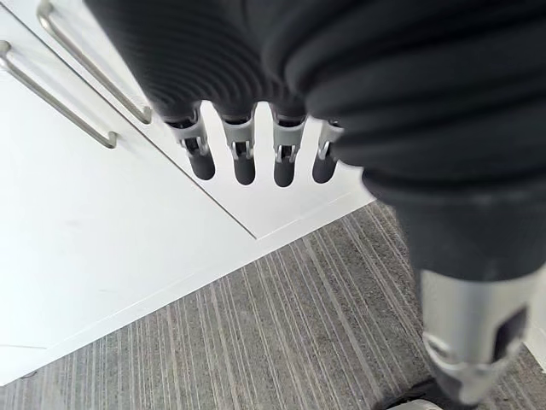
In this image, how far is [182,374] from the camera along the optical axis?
2.171ft

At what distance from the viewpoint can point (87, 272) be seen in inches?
20.52

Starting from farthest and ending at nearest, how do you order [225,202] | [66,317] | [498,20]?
[66,317] → [225,202] → [498,20]

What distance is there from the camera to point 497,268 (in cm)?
6.5

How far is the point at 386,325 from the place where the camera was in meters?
0.539

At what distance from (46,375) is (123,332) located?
13.47 inches

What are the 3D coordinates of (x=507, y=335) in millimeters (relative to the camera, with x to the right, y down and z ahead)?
(70, 39, 81)

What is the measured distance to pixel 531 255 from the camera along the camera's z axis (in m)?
0.063

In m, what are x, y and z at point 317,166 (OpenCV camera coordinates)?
(0.023, -0.029, 0.167)

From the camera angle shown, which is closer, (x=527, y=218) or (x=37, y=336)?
(x=527, y=218)

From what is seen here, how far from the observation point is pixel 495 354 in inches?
3.33

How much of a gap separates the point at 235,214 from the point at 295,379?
0.376 m

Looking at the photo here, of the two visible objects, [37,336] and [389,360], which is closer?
[389,360]

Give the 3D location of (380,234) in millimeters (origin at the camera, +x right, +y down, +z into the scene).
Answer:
(236, 55, 625)

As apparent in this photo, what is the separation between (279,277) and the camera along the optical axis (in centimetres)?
67.5

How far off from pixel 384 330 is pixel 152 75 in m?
0.595

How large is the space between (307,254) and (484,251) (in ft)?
2.028

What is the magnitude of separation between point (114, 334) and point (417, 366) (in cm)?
83.9

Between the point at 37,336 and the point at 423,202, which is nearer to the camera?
the point at 423,202

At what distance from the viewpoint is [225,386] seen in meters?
0.607

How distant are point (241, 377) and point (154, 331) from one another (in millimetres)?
314

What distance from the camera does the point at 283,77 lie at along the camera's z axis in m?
0.069

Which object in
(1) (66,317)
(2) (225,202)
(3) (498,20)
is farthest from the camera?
(1) (66,317)
